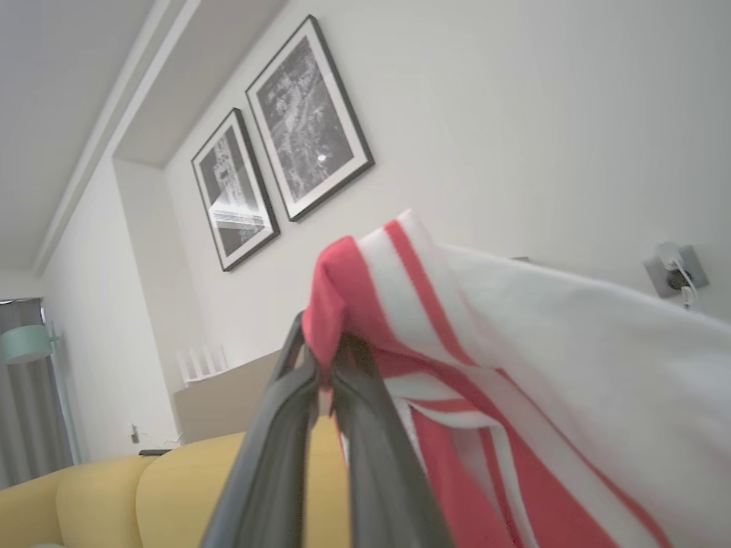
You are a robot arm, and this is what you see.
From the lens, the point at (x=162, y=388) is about 1.56 m away.
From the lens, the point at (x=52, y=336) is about 2.36 m away.
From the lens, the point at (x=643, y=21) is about 0.85 m away.
